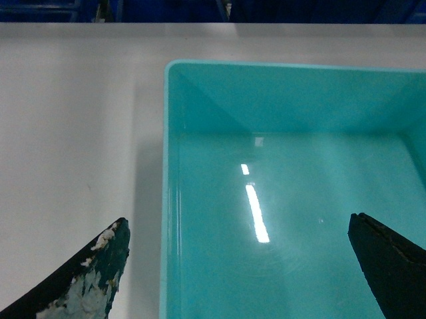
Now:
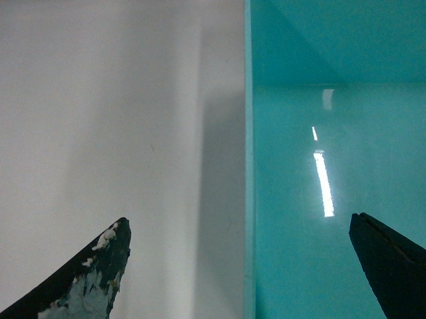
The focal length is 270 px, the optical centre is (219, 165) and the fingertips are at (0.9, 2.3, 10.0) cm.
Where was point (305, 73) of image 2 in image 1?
[219, 125]
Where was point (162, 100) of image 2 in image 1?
[97, 144]
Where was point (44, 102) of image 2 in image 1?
out of view
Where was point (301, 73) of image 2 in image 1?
[216, 124]
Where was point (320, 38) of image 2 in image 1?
[225, 101]
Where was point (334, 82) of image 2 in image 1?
[242, 131]
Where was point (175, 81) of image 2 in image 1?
[110, 128]
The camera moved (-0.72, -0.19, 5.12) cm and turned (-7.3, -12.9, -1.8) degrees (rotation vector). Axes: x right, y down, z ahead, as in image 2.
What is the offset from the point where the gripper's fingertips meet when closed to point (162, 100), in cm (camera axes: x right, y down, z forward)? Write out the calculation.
Match in image 1: (97, 144)
Lens distortion: small
Without the rotation = (97, 144) rotated by (7.3, 12.9, 1.8) degrees = (164, 109)
Shift in y = 109 − 100 = 9 px, too small to triangulate
Estimated depth ≈ 26.0 cm
Right of the camera = (x − centre x) × depth ÷ focal length = (162 − 219) × 26.0 ÷ 270 = -5.5 cm
Down from the camera = (y − centre y) × depth ÷ focal length = (100 − 165) × 26.0 ÷ 270 = -6.3 cm
Offset = (right, down, depth) − fingertips = (-5.5, -6.3, 26.0) − (0.9, 2.3, 10.0) = (-6.4, -8.6, 16.0) cm
Would closing now pinch that exact spot? no
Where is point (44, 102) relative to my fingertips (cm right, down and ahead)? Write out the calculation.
Match in image 1: out of view, so can't triangulate
Estimated depth ≈ 27.1 cm
Right of the camera ≈ -17.7 cm
Down from the camera ≈ -6.4 cm
Offset = (right, down, depth) − fingertips = (-17.7, -6.4, 27.1) − (0.9, 2.3, 10.0) = (-18.6, -8.7, 17.1) cm
Would closing now pinch that exact spot? no
